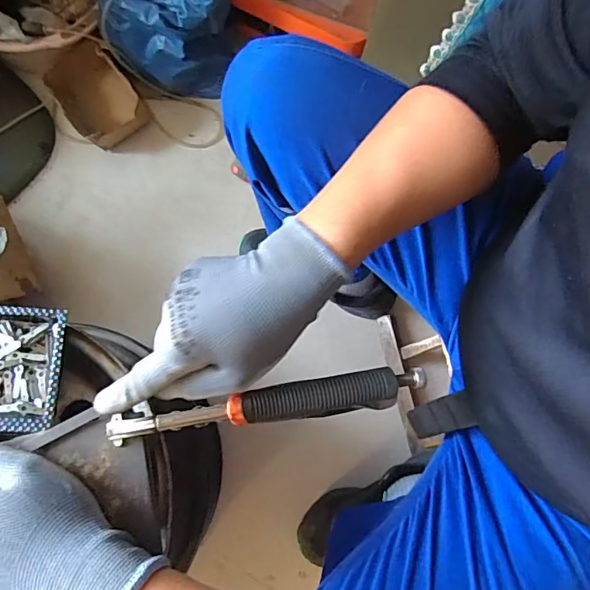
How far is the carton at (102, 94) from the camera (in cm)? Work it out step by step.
Opposite edges: (61, 51), (126, 139)
True span: about 20.9 cm
Span in pixels = sqrt((126 - 61)^2 + (139 - 51)^2) = 109 px
Focal length: about 470 px
Distance = focal length * true span / span in pixels = 470 * 20.9 / 109 = 90.1 cm
